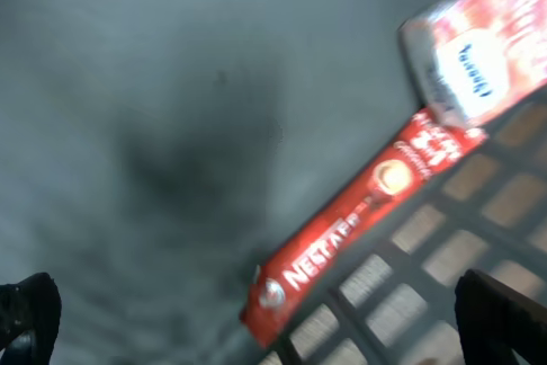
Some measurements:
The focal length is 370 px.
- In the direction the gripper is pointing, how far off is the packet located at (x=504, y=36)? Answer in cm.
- Around 9.3 centimeters.
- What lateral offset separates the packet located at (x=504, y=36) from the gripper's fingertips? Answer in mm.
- 103 millimeters to the right.
